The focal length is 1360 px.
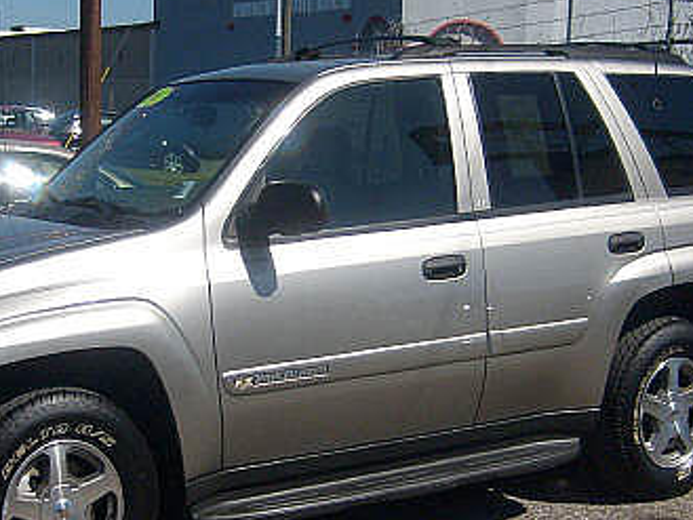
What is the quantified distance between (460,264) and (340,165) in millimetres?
614

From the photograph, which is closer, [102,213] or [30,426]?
[30,426]

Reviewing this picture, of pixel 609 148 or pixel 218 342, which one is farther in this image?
pixel 609 148

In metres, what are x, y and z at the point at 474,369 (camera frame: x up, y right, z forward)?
(-0.44, 0.51, 5.44)

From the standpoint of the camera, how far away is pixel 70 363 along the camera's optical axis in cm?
465

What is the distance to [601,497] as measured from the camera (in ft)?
20.9

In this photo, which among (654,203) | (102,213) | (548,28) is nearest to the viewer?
(102,213)

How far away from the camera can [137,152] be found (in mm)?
5691

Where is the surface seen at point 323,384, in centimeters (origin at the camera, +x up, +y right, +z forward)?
(-46, -9, 502)

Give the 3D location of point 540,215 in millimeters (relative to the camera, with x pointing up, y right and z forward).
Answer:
(183, 808, 5736)

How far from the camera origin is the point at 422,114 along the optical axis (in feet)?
18.3

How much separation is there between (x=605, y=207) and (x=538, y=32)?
28650 millimetres

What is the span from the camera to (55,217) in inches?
210

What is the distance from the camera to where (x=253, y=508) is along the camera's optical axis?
4881 mm

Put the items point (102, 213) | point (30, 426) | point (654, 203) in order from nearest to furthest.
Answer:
point (30, 426), point (102, 213), point (654, 203)

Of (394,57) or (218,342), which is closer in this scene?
(218,342)

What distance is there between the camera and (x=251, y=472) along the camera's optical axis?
494cm

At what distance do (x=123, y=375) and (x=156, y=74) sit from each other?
42.2 metres

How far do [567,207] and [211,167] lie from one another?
164 centimetres

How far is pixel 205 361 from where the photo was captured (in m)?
4.77

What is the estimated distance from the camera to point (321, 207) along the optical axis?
15.9 ft

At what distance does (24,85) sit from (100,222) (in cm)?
6358

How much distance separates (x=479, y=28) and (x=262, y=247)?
28.3 metres
